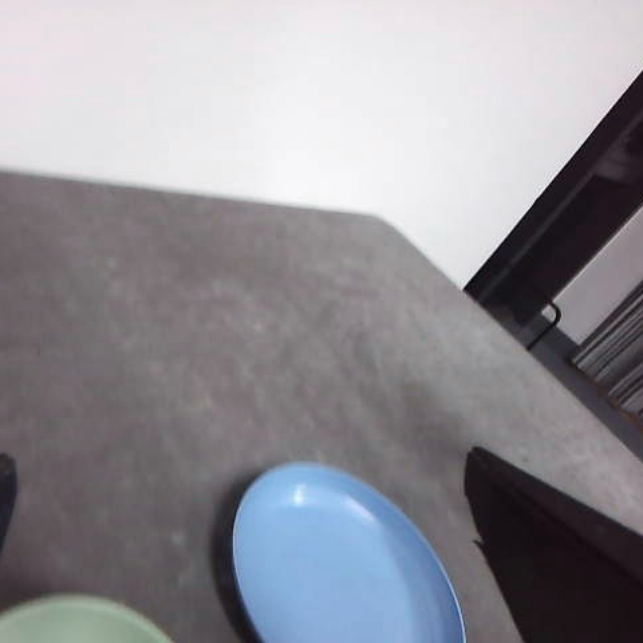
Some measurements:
Find the depth of the plate at (x=340, y=563). Reply in plain English. -> Its depth is about 488 mm.
How far must I translate sideways so my jaws align with the plate at (x=340, y=563)? Reply in plain English. -> Estimate: 77 mm right.
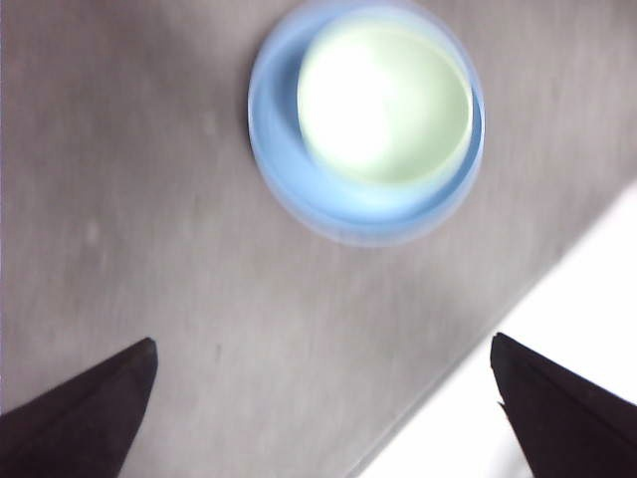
Find the depth of the plate at (x=289, y=169). Reply in plain English. -> Its depth is about 372 mm.
How far must I translate sideways so my jaws align with the plate at (x=289, y=169)? Reply in plain English. -> Estimate: 31 mm left.
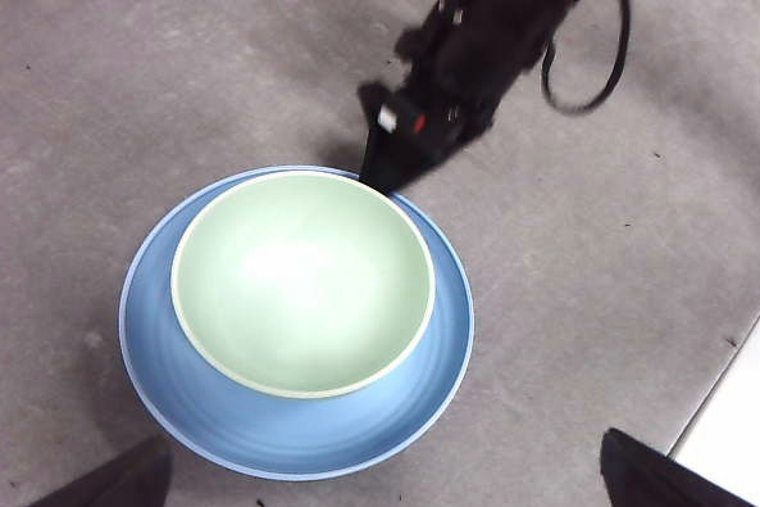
Find the depth of the bowl at (x=301, y=281). Reply in plain English. -> Its depth is about 342 mm.
How far must I translate sideways so my jaws align with the bowl at (x=301, y=281)? Reply in plain English. -> Estimate: 52 mm left.
